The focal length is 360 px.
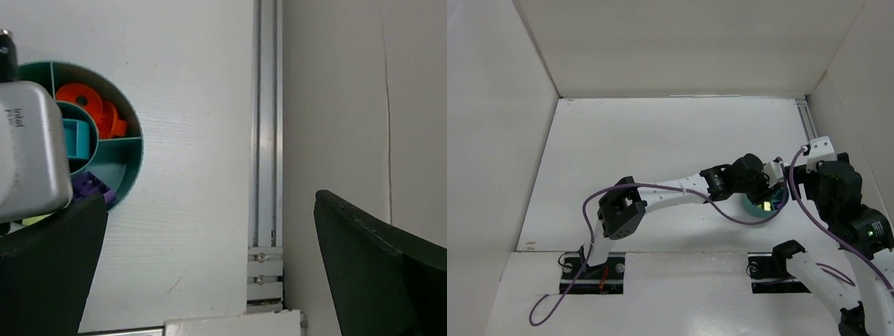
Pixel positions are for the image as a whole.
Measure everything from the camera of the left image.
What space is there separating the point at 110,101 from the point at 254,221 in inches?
10.14

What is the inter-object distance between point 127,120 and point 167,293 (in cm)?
20.9

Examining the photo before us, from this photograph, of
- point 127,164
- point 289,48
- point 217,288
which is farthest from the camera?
point 289,48

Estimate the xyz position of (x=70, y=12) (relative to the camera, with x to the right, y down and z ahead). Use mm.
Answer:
(-178, -181, 409)

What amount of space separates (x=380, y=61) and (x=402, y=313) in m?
0.408

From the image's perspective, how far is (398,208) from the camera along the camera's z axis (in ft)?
1.292

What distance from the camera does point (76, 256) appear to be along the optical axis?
4.67 inches

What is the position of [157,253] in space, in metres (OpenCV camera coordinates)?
(-0.078, 0.101, 0.430)

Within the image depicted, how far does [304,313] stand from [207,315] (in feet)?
0.458

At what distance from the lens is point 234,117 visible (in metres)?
0.489

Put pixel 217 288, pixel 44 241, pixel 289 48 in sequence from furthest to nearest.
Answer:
pixel 289 48 → pixel 217 288 → pixel 44 241

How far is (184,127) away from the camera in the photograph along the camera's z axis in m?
0.457

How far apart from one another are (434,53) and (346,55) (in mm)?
119

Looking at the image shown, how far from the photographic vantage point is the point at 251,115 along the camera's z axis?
499 mm

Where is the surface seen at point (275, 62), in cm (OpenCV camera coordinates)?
(8.0, -16.1, 54.6)

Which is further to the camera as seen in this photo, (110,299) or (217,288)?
(217,288)

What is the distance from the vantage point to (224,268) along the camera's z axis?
46.3 centimetres

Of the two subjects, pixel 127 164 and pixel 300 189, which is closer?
pixel 127 164

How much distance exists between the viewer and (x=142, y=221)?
0.425m

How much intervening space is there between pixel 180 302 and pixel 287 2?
476 mm

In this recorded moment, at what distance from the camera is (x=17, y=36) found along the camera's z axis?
1.257 feet

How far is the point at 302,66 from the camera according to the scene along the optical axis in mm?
532

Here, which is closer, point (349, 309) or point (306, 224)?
point (349, 309)
